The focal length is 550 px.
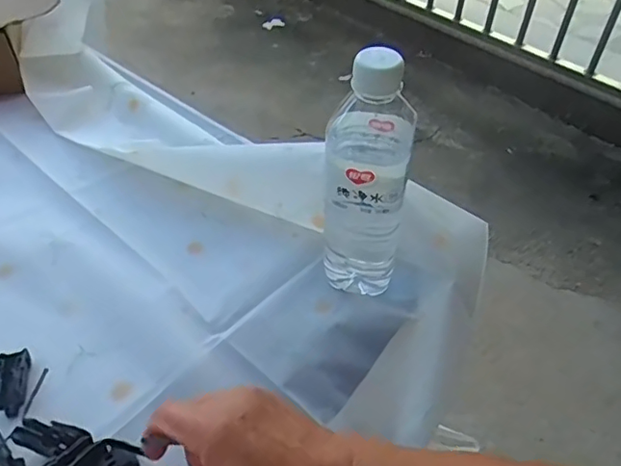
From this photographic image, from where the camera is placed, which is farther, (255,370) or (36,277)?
(36,277)

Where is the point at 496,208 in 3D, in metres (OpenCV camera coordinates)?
(0.496, -0.066, 1.440)

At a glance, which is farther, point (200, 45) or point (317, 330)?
point (200, 45)

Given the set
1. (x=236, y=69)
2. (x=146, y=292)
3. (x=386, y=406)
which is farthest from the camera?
(x=236, y=69)

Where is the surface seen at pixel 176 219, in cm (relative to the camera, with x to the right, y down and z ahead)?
(-13.0, -1.4, 53.8)

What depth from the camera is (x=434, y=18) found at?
1.89 metres

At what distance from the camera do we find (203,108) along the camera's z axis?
1.70m

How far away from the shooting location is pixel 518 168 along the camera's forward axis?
1495 millimetres

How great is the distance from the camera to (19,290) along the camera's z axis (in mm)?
478

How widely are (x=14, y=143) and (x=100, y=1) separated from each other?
38.6 cm

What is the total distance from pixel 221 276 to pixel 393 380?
173 mm

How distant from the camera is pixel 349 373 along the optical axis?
1.398 feet

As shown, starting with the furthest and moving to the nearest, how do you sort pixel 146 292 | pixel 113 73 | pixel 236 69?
pixel 236 69
pixel 113 73
pixel 146 292

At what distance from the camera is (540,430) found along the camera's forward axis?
95.3cm

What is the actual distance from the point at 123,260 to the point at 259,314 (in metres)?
0.14

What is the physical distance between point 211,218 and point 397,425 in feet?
0.88

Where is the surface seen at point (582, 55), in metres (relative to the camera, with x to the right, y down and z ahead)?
(0.986, -0.643, 1.931)

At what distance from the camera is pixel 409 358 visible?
0.43m

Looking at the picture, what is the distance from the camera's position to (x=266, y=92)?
66.38 inches

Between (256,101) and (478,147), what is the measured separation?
26.79 inches

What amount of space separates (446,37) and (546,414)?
1.34 m

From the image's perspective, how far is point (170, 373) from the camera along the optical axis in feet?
1.38

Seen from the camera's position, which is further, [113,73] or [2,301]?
[113,73]
